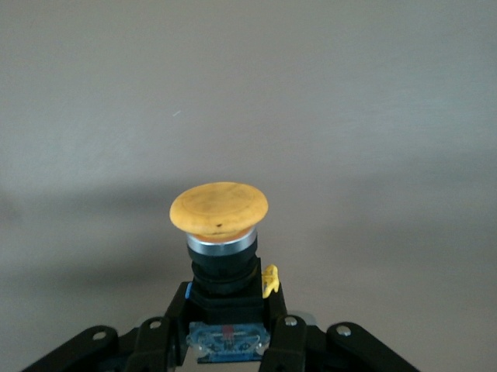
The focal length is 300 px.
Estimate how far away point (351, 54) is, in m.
0.298
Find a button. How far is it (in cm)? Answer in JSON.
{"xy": [221, 233], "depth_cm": 11.9}
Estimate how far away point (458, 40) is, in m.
0.288
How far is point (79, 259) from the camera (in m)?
0.342
